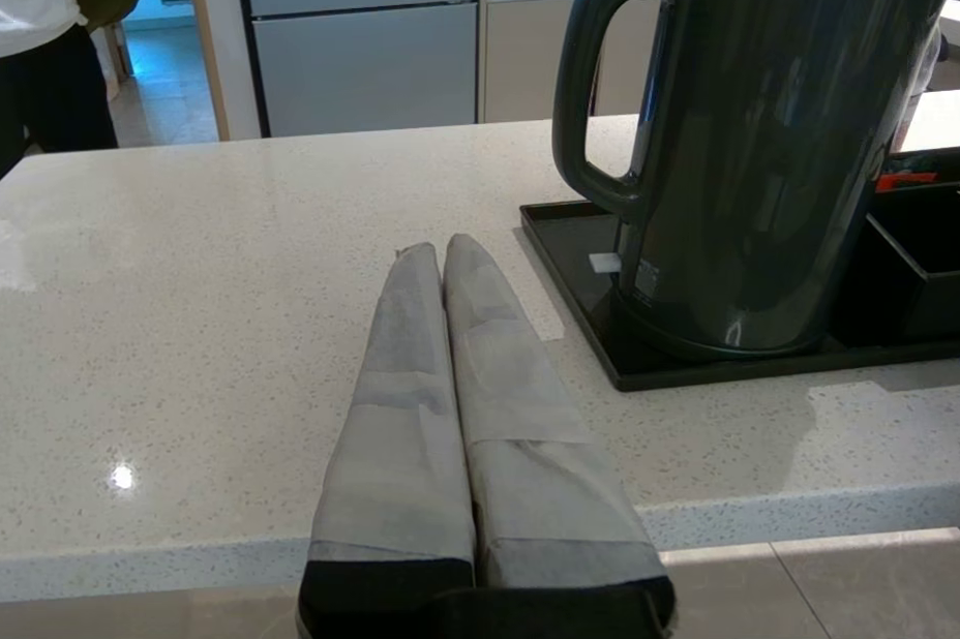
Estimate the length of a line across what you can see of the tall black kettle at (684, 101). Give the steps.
Physical size ≈ 18.6 cm
Edges: (560, 63), (884, 163)
Size in pixels = √((884 - 560)² + (163 - 63)²) = 339 px
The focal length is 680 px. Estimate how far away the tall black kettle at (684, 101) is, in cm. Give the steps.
Distance = focal length · physical size / size in pixels = 680 · 18.6 / 339 = 37.3 cm
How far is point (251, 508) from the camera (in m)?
0.365
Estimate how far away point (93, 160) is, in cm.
81.9
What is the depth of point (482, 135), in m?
0.832
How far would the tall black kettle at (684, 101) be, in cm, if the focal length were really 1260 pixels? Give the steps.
Distance = focal length · physical size / size in pixels = 1260 · 18.6 / 339 = 69.1 cm
